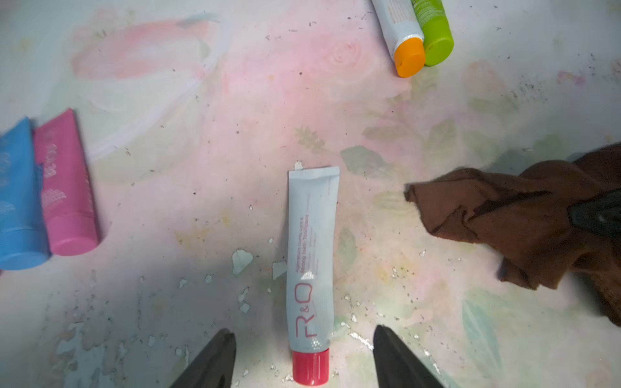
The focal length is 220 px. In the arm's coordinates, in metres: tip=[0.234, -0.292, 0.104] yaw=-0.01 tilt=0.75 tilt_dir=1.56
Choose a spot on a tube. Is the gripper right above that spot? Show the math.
Tube: pixel (310, 242)
Going straight down, the gripper lands at: (304, 303)
Error right in the picture ≈ 0.006 m
Error up in the picture ≈ 0.047 m
Picture right, in the arm's axes = (cos(yaw), sin(yaw)) = (cos(-0.01), sin(-0.01)) = (1.000, -0.010)
Picture up, in the arm's axes = (-sin(yaw), cos(yaw)) = (0.010, 1.000)
Move = error right × picture right + error up × picture up = 0.006 × (1.000, -0.010) + 0.047 × (0.010, 1.000) = (0.006, 0.047) m
Goal = tip + move = (0.234, -0.292) + (0.006, 0.047) = (0.240, -0.245) m
Length of the move = √(0.006² + 0.047²) = 0.047 m
Lined up (within 0.02 m)? 0.047 ≥ 0.02, so no
